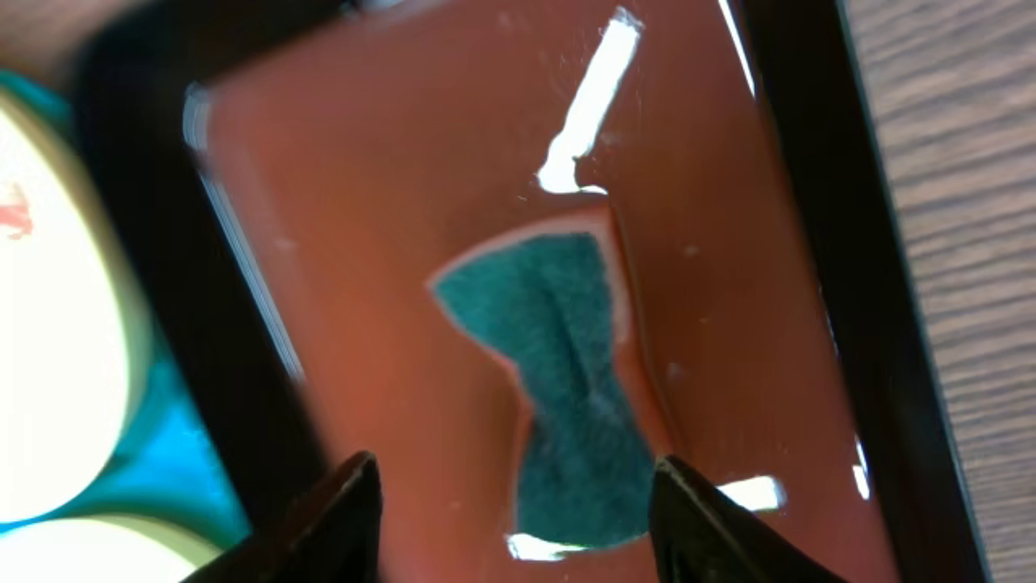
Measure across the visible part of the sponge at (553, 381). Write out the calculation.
Physical size: about 9.0 cm
Endpoints: (508, 247), (608, 546)
Size in pixels = sqrt((608 - 508)^2 + (546 - 247)^2) = 315 px
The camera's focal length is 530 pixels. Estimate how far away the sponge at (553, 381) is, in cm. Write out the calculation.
Distance from the camera = focal length * physical size / size in pixels = 530 * 9.0 / 315 = 15.1 cm
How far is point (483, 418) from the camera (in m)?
0.18
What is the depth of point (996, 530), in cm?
15.5
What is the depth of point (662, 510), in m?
0.09
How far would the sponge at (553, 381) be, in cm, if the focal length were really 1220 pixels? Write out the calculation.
Distance from the camera = focal length * physical size / size in pixels = 1220 * 9.0 / 315 = 34.9 cm
